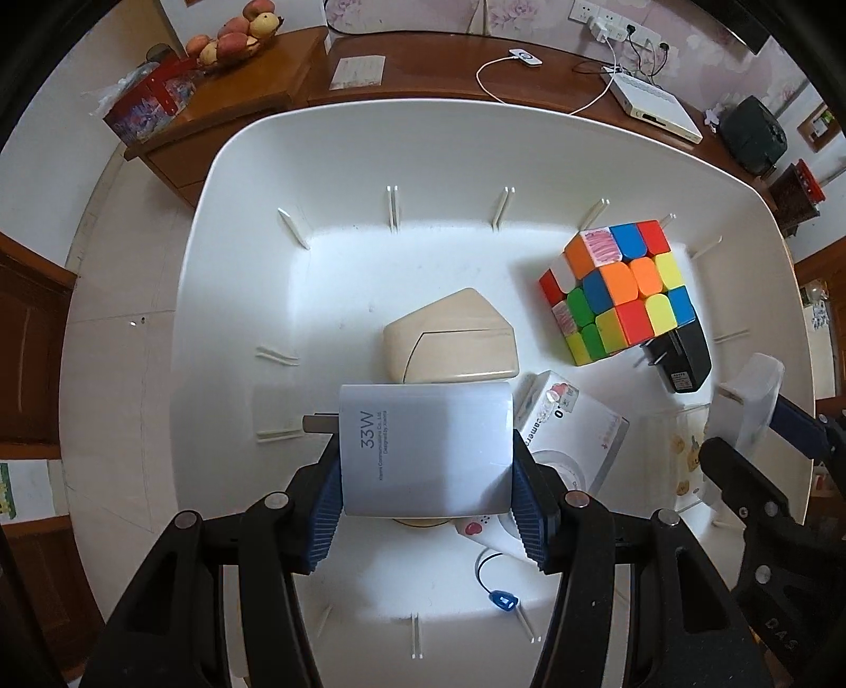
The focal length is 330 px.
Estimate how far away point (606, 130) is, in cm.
9.7
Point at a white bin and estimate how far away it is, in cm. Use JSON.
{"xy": [238, 223], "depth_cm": 10.4}
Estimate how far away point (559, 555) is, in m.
0.058
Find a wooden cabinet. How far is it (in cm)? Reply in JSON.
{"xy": [423, 79], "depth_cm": 55.8}
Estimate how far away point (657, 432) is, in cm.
14.3
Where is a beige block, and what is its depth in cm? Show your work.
Pixel: (450, 338)
Edges: (382, 341), (513, 331)
Size in pixels = sqrt((513 - 382)^2 + (341 - 331)^2) = 131 px
True size: about 5.8 cm
Depth = focal length * true size / size in pixels = 330 * 5.8 / 131 = 14.6 cm
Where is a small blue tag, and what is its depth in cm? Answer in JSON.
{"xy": [504, 601], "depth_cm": 13.5}
